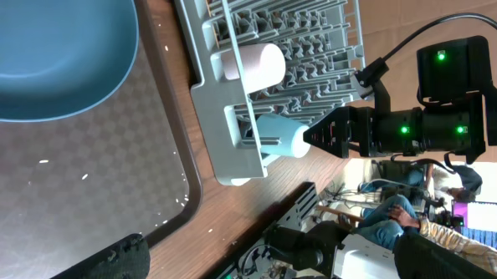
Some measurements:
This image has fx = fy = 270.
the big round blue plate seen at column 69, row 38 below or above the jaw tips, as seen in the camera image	above
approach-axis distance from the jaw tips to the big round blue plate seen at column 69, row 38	9 inches
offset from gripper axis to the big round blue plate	left: 8 inches and up: 2 inches
